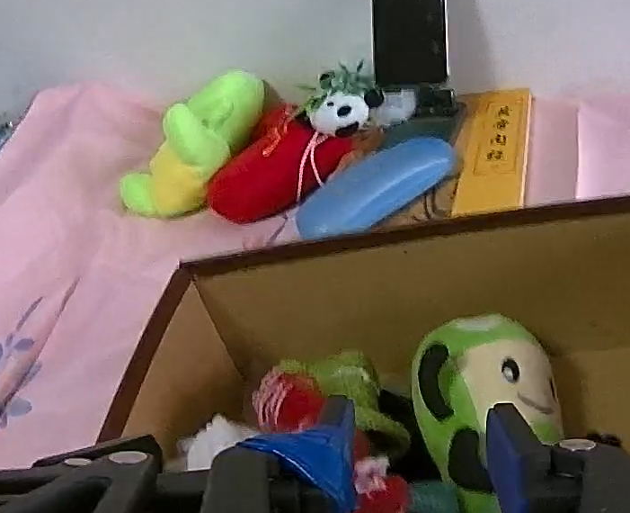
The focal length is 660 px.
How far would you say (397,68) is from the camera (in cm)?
60.9

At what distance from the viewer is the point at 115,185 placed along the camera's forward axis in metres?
0.733

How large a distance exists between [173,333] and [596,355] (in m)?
0.251

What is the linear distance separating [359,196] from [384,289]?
16.5cm

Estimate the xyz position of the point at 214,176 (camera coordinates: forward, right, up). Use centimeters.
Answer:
(64.6, -9.9, 7.7)

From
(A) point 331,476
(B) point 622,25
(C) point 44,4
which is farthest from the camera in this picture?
(C) point 44,4

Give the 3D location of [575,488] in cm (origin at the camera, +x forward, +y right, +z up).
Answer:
(8.9, 3.7, -3.4)

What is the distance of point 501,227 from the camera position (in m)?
0.344

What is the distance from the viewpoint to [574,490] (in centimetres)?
8.8

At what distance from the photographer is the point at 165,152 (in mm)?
649

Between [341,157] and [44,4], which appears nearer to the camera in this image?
[341,157]

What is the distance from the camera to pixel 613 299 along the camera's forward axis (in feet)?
1.174

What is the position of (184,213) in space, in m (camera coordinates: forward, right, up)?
(0.679, -0.134, 0.043)

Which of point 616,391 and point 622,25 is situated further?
point 622,25

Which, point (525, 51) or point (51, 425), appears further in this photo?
point (525, 51)

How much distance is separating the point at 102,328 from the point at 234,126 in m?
0.250

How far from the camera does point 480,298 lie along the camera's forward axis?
373 mm

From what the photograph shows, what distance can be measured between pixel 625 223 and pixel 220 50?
1.792 ft

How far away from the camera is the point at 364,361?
364mm

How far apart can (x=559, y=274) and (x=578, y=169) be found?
206 mm

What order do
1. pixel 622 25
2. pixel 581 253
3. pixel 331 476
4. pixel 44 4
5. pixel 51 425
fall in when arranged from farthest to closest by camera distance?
pixel 44 4 → pixel 622 25 → pixel 51 425 → pixel 581 253 → pixel 331 476

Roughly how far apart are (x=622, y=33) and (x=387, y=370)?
0.421 m

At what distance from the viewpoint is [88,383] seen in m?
0.517
